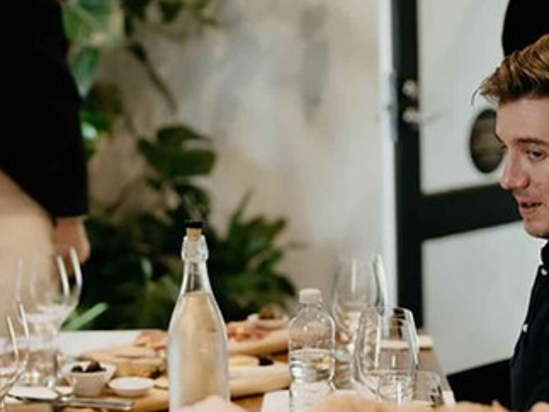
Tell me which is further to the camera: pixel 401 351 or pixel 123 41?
pixel 123 41

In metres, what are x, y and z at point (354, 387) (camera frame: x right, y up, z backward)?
(0.11, -0.26, -2.21)

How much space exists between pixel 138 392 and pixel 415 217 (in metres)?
2.16

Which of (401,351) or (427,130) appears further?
(427,130)

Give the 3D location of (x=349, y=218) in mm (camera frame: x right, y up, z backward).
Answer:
(252, -44, -5221)

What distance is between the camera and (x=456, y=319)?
4739mm

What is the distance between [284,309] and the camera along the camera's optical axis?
5050 mm

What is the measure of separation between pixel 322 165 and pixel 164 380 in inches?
105

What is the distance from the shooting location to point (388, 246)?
4.64 metres

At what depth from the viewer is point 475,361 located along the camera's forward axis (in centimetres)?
487

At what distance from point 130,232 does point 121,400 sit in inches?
103

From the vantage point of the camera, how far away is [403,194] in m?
4.50

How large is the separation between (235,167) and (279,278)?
1.56 feet

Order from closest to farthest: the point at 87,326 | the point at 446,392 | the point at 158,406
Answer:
the point at 446,392, the point at 158,406, the point at 87,326

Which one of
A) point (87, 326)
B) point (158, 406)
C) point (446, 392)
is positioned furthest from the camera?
point (87, 326)

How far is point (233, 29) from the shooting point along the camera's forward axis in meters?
5.14

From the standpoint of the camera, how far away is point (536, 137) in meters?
2.09

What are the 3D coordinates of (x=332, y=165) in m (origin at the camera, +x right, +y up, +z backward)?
(0.19, 0.13, -5.20)

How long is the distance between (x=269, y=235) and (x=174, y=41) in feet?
2.40

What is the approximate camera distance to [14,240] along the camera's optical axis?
10.9 feet

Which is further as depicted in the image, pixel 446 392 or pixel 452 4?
pixel 452 4

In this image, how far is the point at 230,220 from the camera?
512cm

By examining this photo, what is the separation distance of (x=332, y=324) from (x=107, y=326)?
2356 mm
